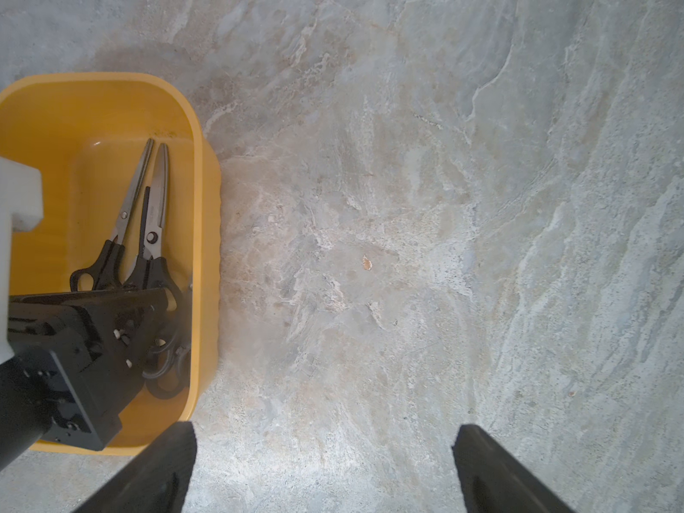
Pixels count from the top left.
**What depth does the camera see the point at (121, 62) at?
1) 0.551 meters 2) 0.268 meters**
2)

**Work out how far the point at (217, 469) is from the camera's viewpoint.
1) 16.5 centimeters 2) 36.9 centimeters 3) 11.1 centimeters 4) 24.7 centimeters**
4)

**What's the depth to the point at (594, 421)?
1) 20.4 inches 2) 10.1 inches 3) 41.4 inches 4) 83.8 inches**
2)

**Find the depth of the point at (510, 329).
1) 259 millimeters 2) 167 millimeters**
1)

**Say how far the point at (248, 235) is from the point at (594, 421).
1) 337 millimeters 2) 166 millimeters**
1)

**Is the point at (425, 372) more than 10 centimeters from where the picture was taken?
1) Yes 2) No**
1)

